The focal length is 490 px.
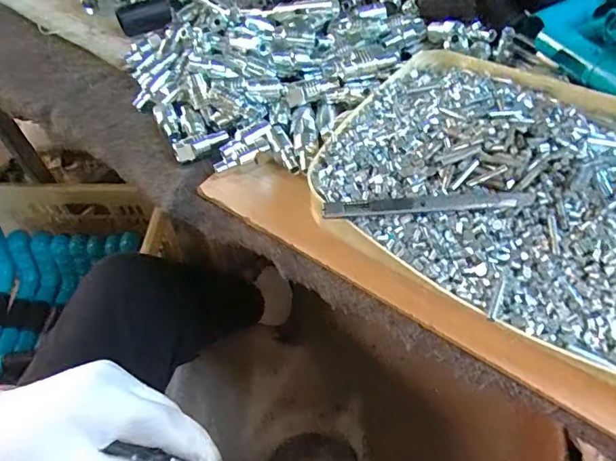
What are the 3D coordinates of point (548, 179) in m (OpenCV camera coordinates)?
(0.163, -0.034, 0.329)

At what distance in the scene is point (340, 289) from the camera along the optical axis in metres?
0.37

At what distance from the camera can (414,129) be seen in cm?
37.9

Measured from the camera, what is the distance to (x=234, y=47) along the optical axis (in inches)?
20.08

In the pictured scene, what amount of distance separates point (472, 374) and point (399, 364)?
0.57 metres

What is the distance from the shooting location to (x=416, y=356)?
2.850ft

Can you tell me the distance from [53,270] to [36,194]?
142 millimetres

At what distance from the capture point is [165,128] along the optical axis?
0.47m

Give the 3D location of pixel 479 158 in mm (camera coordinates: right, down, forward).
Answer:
(121, -50, 340)

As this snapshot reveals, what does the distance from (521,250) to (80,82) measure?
495 millimetres

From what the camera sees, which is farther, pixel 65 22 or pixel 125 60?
pixel 65 22

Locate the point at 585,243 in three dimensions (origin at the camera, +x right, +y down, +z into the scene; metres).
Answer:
(0.177, 0.008, 0.310)

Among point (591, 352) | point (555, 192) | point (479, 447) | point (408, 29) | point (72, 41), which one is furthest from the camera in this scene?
point (479, 447)

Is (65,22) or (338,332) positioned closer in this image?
(65,22)

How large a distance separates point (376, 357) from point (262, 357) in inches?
8.51

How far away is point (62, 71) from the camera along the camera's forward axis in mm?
582

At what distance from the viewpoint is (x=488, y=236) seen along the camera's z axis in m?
0.32

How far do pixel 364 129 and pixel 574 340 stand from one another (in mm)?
214

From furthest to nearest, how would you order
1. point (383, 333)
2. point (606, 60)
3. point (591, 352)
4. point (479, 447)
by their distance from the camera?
point (383, 333) > point (479, 447) > point (606, 60) > point (591, 352)

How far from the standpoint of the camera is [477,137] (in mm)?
348

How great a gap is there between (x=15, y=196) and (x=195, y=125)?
0.62 m

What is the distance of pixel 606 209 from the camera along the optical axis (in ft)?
1.05
